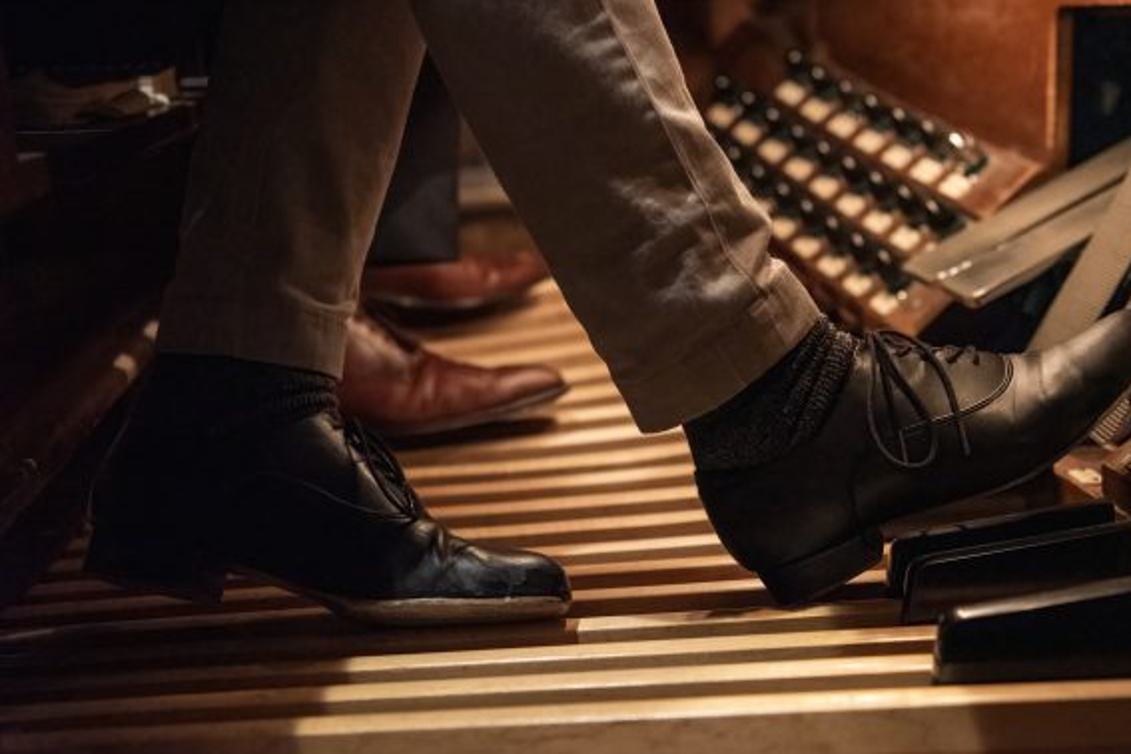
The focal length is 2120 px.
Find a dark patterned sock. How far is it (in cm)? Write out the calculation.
Position in the image: (226, 395)
Opposite edges: (138, 399), (332, 389)
Apparent span = √((332 − 138)² + (399 − 389)²) = 194 px
Actual span ≈ 11.1 cm
Depth = focal length × actual span ÷ apparent span = 2120 × 11.1 ÷ 194 = 121.3 cm
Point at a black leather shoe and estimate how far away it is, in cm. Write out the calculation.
Position in the image: (302, 529)
Opposite edges: (94, 485), (565, 581)
Apparent span = √((565 − 94)² + (581 − 485)²) = 481 px
Actual span ≈ 27.4 cm
Depth = focal length × actual span ÷ apparent span = 2120 × 27.4 ÷ 481 = 120.8 cm
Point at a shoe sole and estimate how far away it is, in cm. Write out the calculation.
Position in the image: (372, 613)
Opposite edges: (84, 565), (563, 613)
Apparent span = √((563 − 84)² + (613 − 565)²) = 481 px
Actual span ≈ 27.4 cm
Depth = focal length × actual span ÷ apparent span = 2120 × 27.4 ÷ 481 = 120.8 cm
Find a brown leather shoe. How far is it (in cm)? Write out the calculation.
Position in the image: (431, 385)
Opposite edges: (344, 374), (567, 389)
Apparent span = √((567 − 344)² + (389 − 374)²) = 224 px
Actual span ≈ 17.3 cm
Depth = focal length × actual span ÷ apparent span = 2120 × 17.3 ÷ 224 = 163.7 cm
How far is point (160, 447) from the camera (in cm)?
121.4
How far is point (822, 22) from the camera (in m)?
2.180
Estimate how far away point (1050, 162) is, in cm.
167.5
